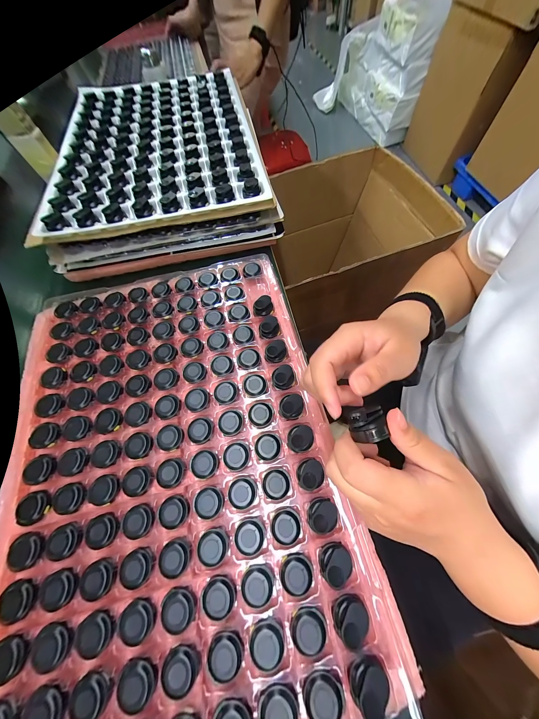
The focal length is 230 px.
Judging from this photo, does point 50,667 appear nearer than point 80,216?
Yes

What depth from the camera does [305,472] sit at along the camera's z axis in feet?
0.759

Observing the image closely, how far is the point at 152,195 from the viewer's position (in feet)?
1.221

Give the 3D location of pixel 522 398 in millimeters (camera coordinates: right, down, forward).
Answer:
(202, 32, 182)

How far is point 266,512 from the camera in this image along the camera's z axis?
0.748 feet

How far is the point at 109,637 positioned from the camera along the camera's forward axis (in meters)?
0.195

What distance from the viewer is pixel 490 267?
0.804 feet

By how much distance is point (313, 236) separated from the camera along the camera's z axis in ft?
2.932

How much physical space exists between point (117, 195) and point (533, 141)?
5.981 ft

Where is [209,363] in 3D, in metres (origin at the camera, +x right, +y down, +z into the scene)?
(-0.079, 0.005, 0.300)

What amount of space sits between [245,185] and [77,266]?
301 millimetres

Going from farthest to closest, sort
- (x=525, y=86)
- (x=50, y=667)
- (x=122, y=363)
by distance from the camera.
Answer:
(x=525, y=86), (x=122, y=363), (x=50, y=667)

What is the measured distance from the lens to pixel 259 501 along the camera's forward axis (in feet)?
0.763

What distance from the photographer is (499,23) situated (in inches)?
34.50

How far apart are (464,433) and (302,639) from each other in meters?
0.254

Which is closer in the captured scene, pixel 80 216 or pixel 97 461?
pixel 97 461

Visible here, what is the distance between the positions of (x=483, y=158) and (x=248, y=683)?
1.931 metres

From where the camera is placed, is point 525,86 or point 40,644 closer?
point 40,644

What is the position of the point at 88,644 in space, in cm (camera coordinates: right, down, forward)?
(-15.1, 23.8, 19.0)

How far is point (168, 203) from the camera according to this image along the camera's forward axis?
1.104 feet

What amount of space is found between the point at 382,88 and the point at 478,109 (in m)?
0.600

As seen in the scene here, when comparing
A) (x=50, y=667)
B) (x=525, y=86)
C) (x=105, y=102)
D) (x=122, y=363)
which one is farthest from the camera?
(x=525, y=86)

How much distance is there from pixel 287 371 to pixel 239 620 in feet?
0.753
